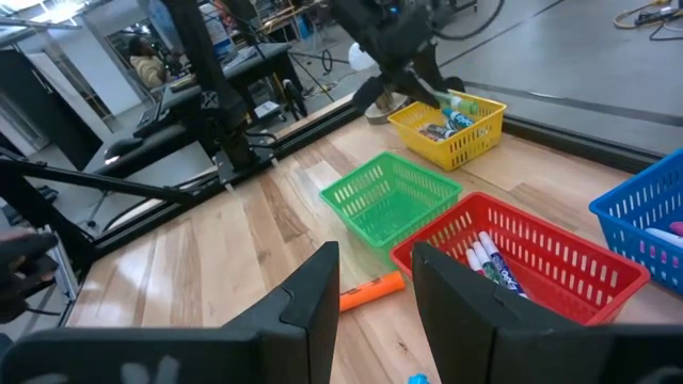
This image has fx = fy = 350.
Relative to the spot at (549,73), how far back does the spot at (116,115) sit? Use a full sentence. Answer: Relative to the camera, the spot at (116,115) is deeper than the spot at (549,73) by 1.40 m.
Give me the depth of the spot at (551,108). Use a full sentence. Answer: The camera sees the spot at (551,108) at a depth of 2.10 m.
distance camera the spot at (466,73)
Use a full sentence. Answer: The range from the camera to the spot at (466,73) is 3.04 m.
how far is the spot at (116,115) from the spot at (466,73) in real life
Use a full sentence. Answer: The estimated distance from the spot at (116,115) to the spot at (466,73) is 3.74 m.
